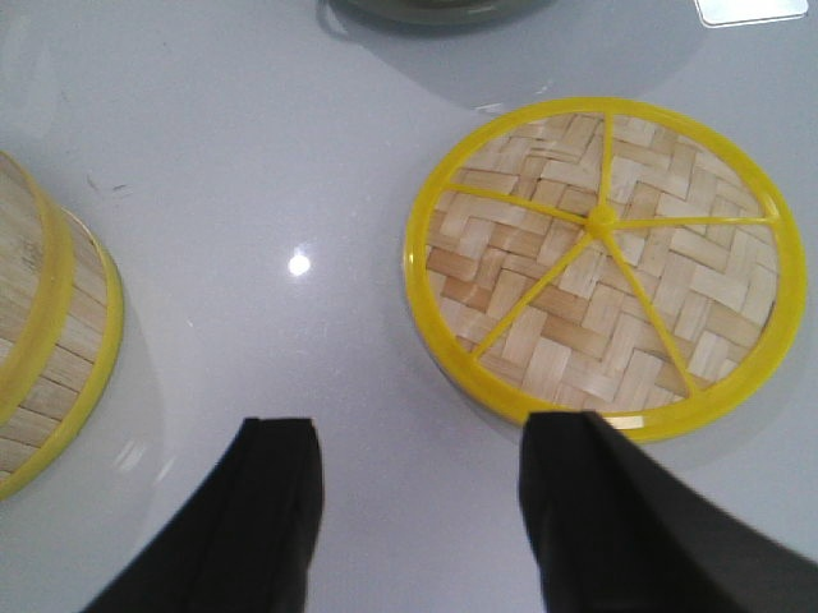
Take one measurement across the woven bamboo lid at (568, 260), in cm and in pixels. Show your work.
Physical size ≈ 21.8 cm
Edge pixels: (406, 238), (804, 293)
Apparent size = √((804 - 406)² + (293 - 238)²) = 402 px
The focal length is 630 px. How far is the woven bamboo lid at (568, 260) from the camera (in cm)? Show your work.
Distance = focal length · physical size / apparent size = 630 · 21.8 / 402 = 34.2 cm
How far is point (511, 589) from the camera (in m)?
0.31
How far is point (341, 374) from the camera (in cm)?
37.1
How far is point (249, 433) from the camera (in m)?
0.10
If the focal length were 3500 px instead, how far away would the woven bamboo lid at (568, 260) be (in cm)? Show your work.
Distance = focal length · physical size / apparent size = 3500 · 21.8 / 402 = 189.8 cm
